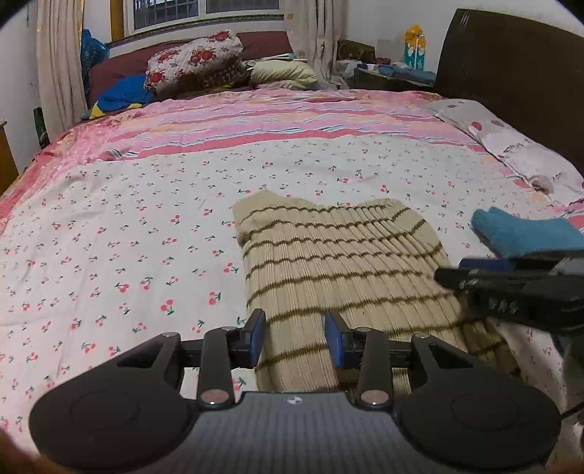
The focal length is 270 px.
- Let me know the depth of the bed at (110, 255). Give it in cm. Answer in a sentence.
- The bed at (110, 255) appears at a camera distance of 27.8 cm.
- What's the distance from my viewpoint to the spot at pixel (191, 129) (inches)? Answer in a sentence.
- From where the picture was taken, the spot at pixel (191, 129) is about 23.5 in away.
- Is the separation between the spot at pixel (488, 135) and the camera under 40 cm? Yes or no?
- No.
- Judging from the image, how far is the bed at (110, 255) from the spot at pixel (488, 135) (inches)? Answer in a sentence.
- The segment joining the bed at (110, 255) and the spot at pixel (488, 135) has a length of 40.2 in.
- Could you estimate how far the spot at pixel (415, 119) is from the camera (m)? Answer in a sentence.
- From the lens, the spot at pixel (415, 119) is about 0.747 m away.
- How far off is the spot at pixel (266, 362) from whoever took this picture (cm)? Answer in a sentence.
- In camera coordinates, the spot at pixel (266, 362) has a depth of 14.8 cm.
